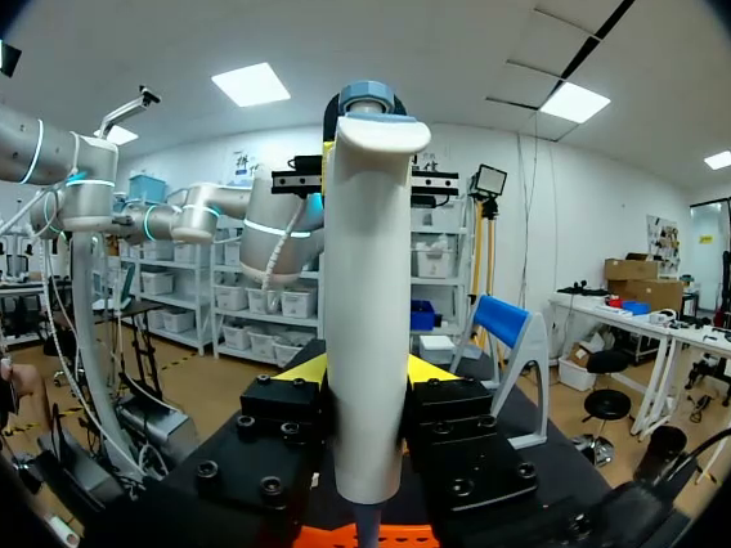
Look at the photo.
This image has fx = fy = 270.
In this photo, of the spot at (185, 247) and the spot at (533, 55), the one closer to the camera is the spot at (533, 55).
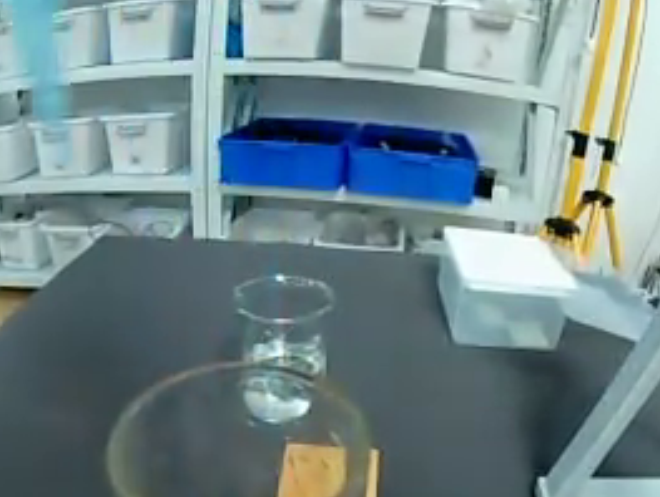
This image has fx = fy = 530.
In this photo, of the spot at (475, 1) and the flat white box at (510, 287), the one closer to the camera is the flat white box at (510, 287).
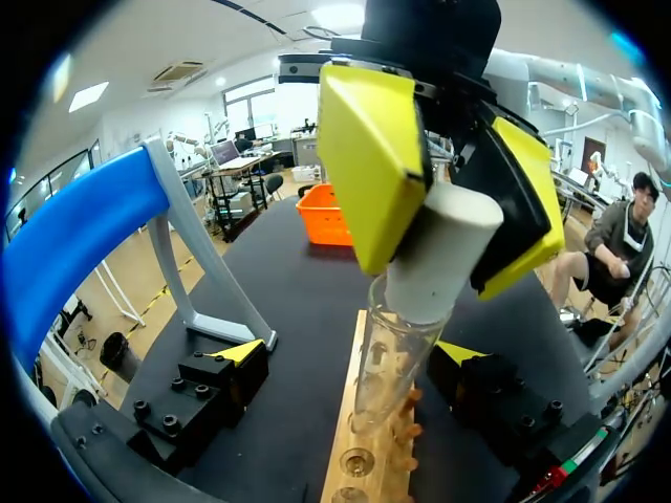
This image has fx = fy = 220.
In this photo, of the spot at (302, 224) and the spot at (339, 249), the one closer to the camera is the spot at (339, 249).
